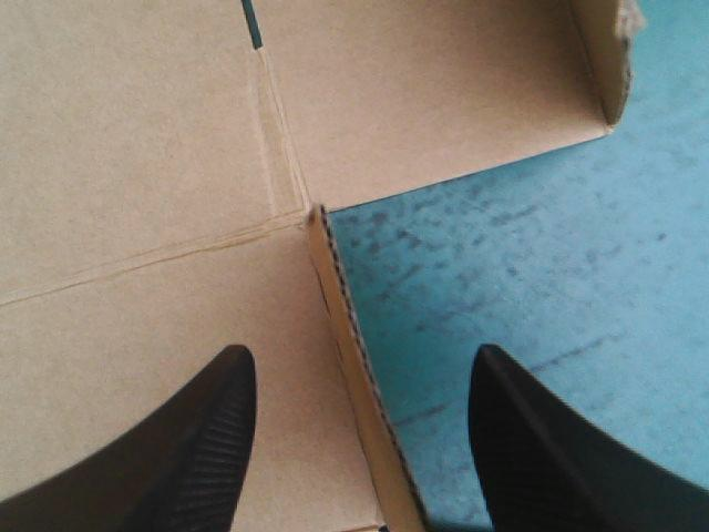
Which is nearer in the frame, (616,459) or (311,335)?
(616,459)

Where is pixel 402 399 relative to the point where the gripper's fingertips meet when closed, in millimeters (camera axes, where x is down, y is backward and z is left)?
(20, -58, -15)

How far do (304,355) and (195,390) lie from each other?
88mm

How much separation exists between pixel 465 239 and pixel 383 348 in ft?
0.148

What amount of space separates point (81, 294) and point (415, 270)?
0.114 metres

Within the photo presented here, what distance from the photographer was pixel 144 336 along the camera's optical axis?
7.32 inches

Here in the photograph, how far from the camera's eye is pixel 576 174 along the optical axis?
0.181 metres

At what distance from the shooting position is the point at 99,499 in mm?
65

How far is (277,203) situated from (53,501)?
0.129 m

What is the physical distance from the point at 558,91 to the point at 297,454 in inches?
5.81

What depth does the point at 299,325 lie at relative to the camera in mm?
183

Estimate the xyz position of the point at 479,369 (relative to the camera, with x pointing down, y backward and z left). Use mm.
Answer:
(26, -111, -25)

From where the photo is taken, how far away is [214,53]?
190mm

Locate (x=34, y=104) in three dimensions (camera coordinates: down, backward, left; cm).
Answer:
(-4.7, -19.3, 11.1)

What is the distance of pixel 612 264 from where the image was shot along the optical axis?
17.8 cm

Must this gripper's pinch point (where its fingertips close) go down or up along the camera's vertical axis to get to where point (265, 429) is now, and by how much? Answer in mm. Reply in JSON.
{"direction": "down", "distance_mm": 30}

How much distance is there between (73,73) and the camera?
193 millimetres

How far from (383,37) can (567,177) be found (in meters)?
0.078

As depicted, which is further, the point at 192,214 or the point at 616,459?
the point at 192,214

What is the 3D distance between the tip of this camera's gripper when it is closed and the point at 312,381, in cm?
6.3

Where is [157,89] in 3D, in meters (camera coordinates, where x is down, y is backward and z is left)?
(-0.052, -0.190, 0.068)

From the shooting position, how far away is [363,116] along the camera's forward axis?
18.6 centimetres

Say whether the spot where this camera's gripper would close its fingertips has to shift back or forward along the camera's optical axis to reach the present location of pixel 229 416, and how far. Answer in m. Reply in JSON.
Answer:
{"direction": "back", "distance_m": 0.022}

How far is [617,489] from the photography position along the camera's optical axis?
0.068m
